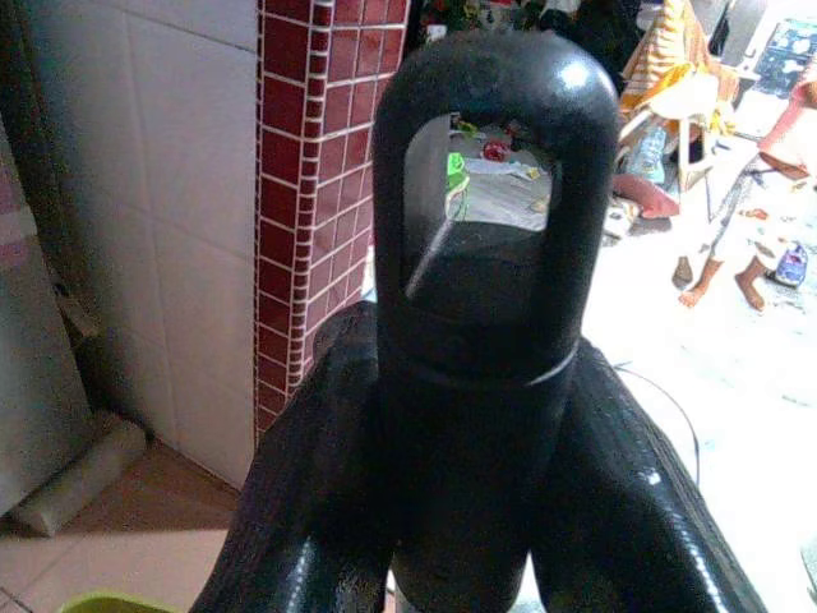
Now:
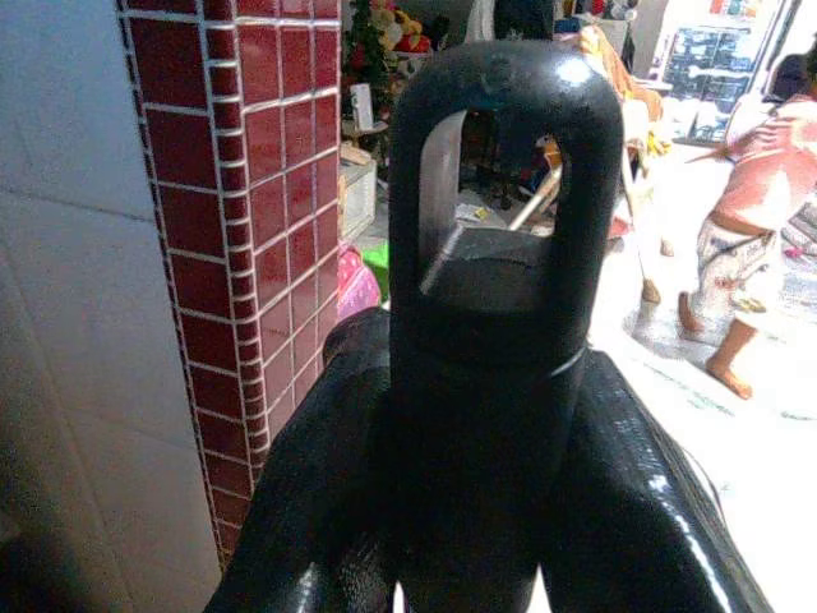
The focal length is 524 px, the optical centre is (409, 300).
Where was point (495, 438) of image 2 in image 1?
on the gripper
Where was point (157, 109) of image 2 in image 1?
out of view
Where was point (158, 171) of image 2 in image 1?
[263, 5]
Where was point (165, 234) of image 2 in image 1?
[259, 61]
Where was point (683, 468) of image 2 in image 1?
on the gripper
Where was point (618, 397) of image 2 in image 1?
on the gripper
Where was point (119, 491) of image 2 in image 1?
[182, 298]
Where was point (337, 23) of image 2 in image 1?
out of view
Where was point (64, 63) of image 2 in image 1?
out of view
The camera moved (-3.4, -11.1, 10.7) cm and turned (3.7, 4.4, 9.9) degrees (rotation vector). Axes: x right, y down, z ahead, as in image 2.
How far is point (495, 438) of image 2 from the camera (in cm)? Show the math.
Same point in image 1: it moves with the camera, so can't triangulate
Estimated depth ~ 5.8 cm
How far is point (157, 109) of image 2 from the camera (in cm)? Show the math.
Same point in image 1: out of view, so can't triangulate
Estimated depth ~ 31.8 cm
